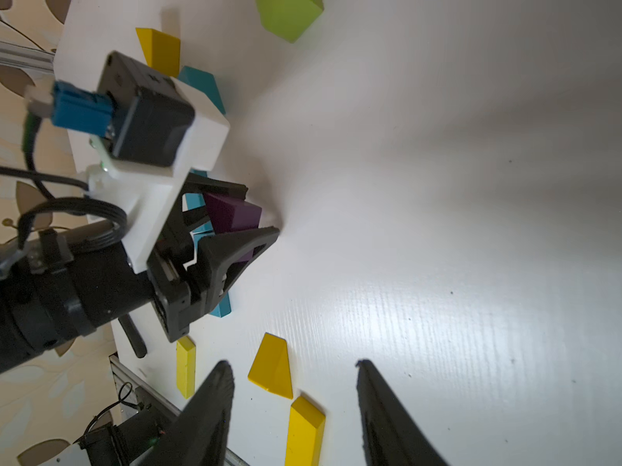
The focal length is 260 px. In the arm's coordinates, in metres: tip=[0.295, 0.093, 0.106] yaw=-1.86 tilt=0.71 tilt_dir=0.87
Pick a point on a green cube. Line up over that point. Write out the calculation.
Green cube: pixel (289, 16)
Going straight down, the gripper lands at: (387, 284)
Offset right in the image: about -0.069 m
Offset up in the image: about 0.160 m
Image right, in the arm's axes = (cos(yaw), sin(yaw)) = (cos(-1.86), sin(-1.86)) = (-0.285, -0.958)
Image up, in the arm's axes = (-sin(yaw), cos(yaw)) = (0.958, -0.285)
Move = offset right * image right + offset up * image up = -0.069 * (-0.285, -0.958) + 0.160 * (0.958, -0.285) = (0.173, 0.021) m
Goal = tip + move = (0.295, 0.093) + (0.173, 0.021) = (0.468, 0.114) m
Length of the move = sqrt(0.173^2 + 0.021^2) = 0.174 m
Lined up before the move (within 0.02 m)? 0.174 >= 0.02, so no
